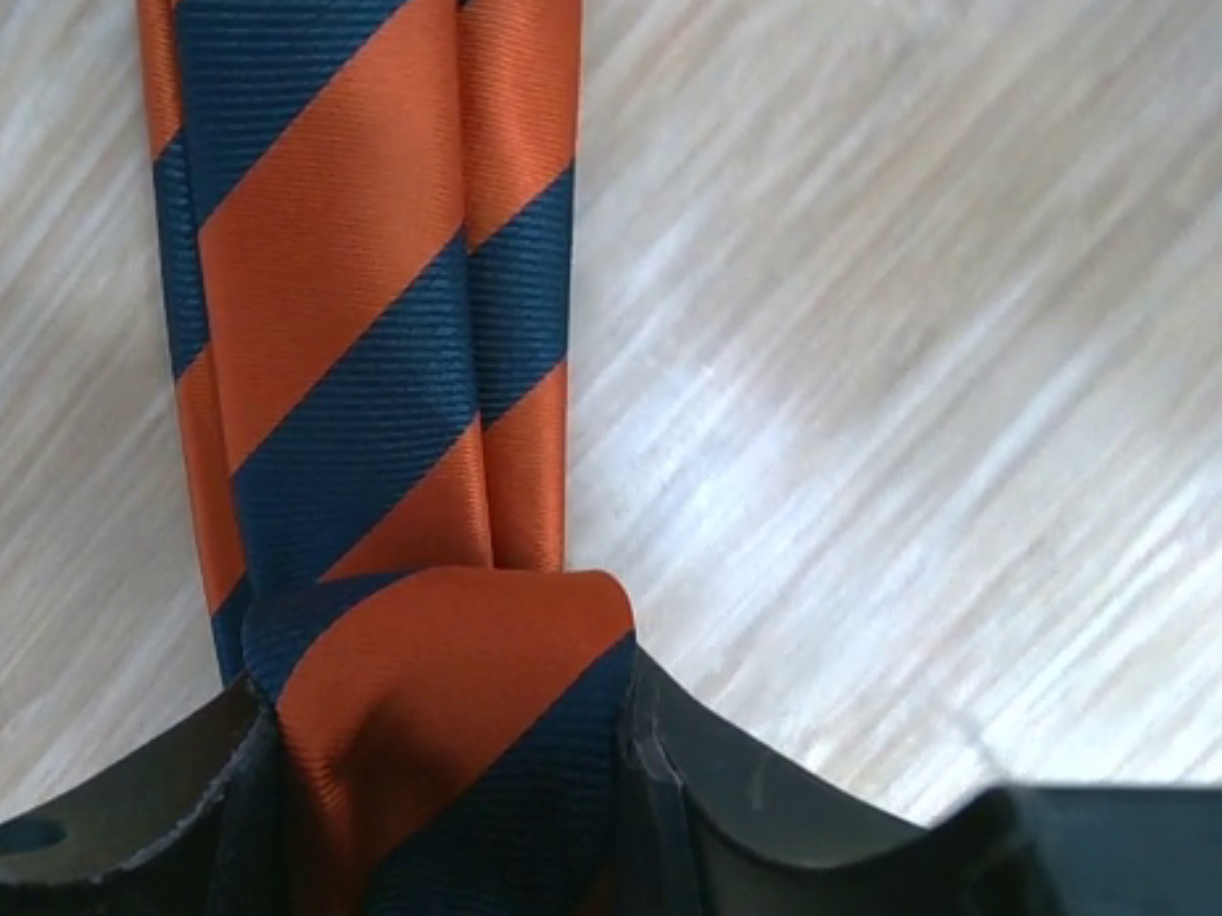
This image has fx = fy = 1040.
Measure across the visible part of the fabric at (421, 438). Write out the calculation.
Real size ≈ 5.0 cm
Edge pixels: (186, 453), (563, 430)
Size in pixels = sqrt((563 - 186)^2 + (453 - 430)^2) = 378 px
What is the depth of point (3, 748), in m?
0.153
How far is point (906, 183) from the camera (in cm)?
14.2
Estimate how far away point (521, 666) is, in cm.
11.2
